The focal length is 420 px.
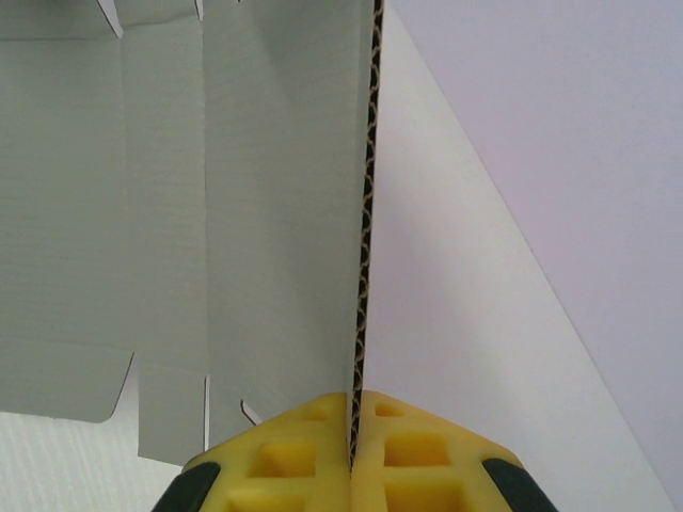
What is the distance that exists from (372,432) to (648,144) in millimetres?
451

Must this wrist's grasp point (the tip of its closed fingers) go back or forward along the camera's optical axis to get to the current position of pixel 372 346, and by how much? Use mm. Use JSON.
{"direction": "forward", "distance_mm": 259}

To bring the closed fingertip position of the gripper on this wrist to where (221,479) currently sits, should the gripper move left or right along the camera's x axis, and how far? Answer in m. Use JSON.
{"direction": "left", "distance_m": 0.019}

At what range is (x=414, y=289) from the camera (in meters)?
0.402

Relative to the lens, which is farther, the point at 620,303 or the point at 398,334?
the point at 620,303

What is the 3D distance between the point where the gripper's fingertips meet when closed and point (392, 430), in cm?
2.3

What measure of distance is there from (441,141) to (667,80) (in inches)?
8.79

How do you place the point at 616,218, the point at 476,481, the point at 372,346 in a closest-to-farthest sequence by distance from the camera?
the point at 476,481 → the point at 372,346 → the point at 616,218

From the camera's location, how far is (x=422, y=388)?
36.0 cm

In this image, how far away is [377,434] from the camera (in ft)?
0.235

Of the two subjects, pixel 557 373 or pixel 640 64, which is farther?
pixel 557 373

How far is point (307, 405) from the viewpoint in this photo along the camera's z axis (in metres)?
0.084

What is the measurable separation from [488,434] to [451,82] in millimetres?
419

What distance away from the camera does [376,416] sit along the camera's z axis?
0.257 feet

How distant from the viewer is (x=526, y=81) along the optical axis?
473 mm

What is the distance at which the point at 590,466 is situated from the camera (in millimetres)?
416

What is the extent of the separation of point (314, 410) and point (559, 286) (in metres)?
0.482

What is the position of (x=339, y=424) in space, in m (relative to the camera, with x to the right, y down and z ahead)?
(-0.001, 0.031, 0.076)

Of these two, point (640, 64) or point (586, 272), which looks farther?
point (586, 272)

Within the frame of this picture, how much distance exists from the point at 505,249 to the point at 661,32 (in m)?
0.247

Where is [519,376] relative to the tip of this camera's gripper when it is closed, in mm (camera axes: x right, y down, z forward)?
(178, 87, 329)

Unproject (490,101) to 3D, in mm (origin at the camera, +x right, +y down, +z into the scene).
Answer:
(180, -189, 509)

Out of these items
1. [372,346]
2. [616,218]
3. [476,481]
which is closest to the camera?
[476,481]

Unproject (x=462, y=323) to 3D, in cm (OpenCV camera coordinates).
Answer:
(11.8, 6.8, 41.4)

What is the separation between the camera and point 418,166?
479mm

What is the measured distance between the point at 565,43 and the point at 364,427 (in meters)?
0.496

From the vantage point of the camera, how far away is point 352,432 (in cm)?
6.9
